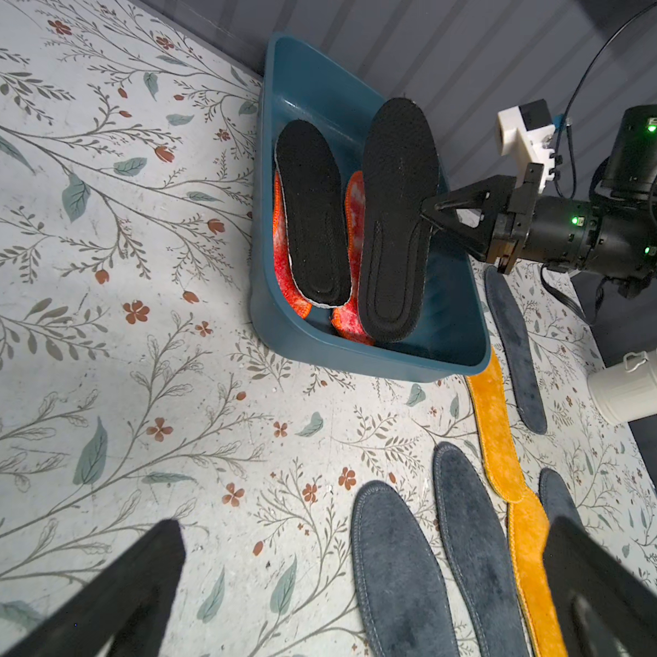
The gap from the gripper tips to the black insole @ (316,229) is around 12 inches.
